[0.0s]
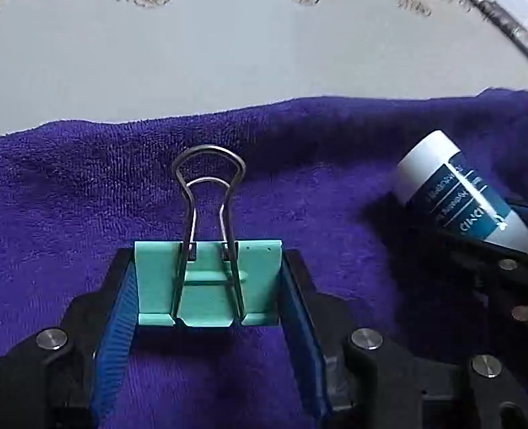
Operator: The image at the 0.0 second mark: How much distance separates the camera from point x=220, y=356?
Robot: About 144 millimetres.
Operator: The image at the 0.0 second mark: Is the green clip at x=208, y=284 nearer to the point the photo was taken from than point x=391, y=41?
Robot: yes
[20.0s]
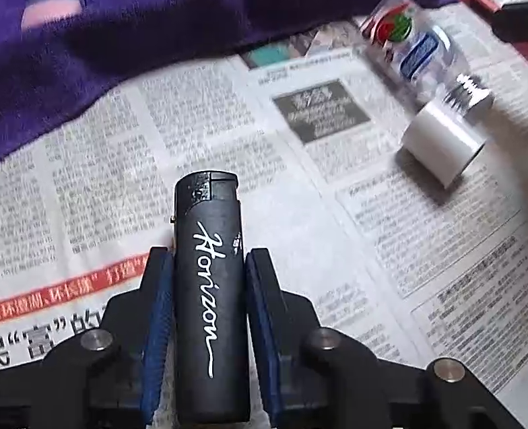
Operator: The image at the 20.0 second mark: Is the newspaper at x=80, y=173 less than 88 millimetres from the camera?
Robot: no
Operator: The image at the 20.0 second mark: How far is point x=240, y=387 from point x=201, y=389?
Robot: The distance is about 11 millimetres.
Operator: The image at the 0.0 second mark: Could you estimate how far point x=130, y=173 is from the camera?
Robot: Looks like 148 millimetres.
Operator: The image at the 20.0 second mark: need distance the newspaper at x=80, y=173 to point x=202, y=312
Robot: It's about 84 millimetres.
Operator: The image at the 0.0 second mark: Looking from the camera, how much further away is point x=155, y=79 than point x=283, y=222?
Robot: Around 27 millimetres deeper.
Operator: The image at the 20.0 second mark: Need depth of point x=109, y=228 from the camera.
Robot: It's about 147 millimetres away.
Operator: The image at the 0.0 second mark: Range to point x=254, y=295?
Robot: Estimated at 119 millimetres.
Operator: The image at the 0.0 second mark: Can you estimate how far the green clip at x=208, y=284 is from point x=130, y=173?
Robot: They're about 57 millimetres apart.
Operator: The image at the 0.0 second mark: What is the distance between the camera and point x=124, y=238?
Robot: The depth is 151 millimetres.
